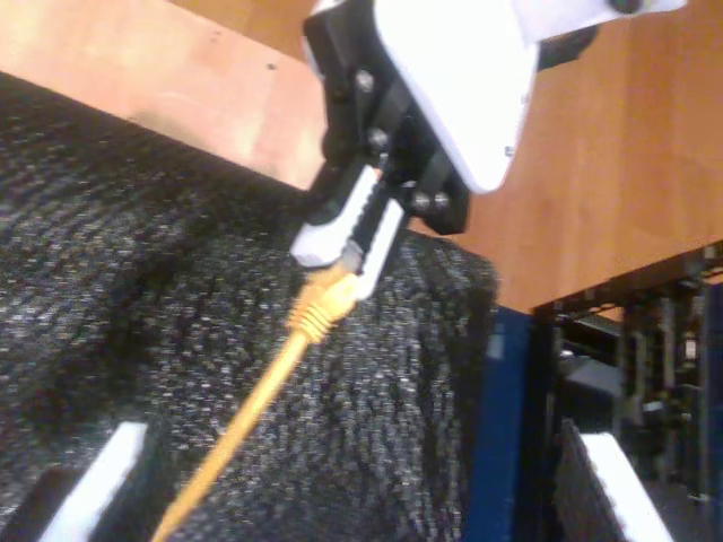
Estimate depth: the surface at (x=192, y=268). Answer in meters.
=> 0.542 m.
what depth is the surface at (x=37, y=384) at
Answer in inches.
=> 18.8 in.
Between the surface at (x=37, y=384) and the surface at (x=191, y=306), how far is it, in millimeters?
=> 119 mm.
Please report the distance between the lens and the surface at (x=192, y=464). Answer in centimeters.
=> 51.3 cm.
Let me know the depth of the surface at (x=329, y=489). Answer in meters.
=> 0.555 m.
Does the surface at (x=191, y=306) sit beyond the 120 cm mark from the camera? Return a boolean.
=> False
